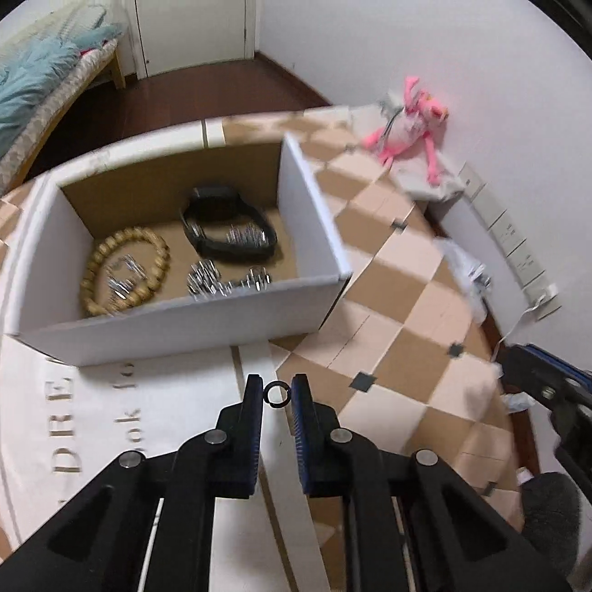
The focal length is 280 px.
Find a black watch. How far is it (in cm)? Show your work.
Position in the image: (251, 243)
Endpoints: (182, 224), (270, 224)
Size in pixels = 270 - 182 = 88 px
True size ≈ 6.4 cm
Distance = focal length · true size / size in pixels = 280 · 6.4 / 88 = 20.4 cm
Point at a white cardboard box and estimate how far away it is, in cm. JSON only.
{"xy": [46, 319], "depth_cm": 13.0}
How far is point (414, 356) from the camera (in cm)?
17.7
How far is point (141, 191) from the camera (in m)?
0.177
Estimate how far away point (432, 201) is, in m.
0.721
